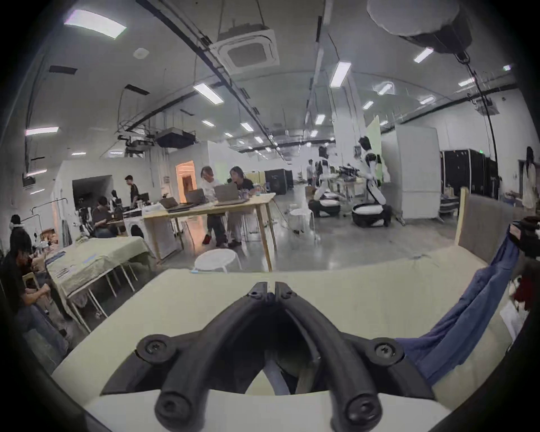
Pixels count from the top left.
pixel (252, 189) distance from lens: 196 cm.
closer one (pixel (382, 150), pixel (161, 236)): Pixel (161, 236).
pixel (369, 178) depth estimate: 219 cm.
nearest to cam (pixel (354, 113)|pixel (351, 274)): Pixel (351, 274).
measured distance pixel (369, 178) to pixel (354, 113): 388 cm.
estimated depth of pixel (392, 167): 243 cm.
